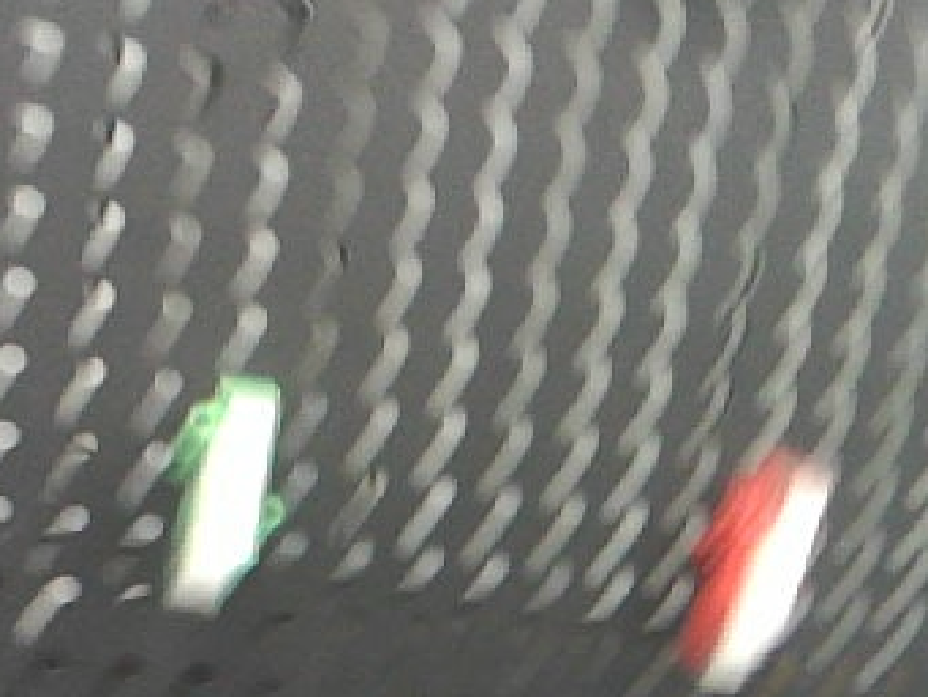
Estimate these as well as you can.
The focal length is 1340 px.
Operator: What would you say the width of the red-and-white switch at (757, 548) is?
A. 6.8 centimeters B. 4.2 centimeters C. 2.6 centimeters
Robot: C
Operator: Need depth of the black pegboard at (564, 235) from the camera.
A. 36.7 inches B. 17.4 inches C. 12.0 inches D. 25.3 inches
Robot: C
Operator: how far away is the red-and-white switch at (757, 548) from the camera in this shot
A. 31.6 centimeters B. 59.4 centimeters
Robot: A
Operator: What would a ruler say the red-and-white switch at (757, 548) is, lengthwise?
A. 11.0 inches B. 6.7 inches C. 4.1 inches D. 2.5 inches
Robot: D
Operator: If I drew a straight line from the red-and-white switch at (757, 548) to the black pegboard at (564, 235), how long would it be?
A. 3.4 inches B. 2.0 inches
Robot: A
